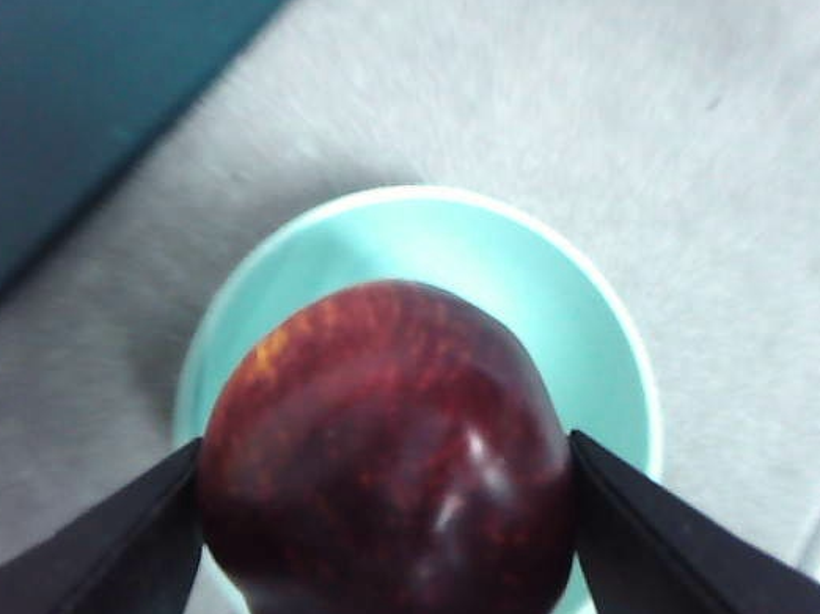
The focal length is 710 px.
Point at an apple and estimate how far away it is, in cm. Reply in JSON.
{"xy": [387, 493], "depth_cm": 9.1}
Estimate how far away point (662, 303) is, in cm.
25.3
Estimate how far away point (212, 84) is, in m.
0.250
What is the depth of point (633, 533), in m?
0.092
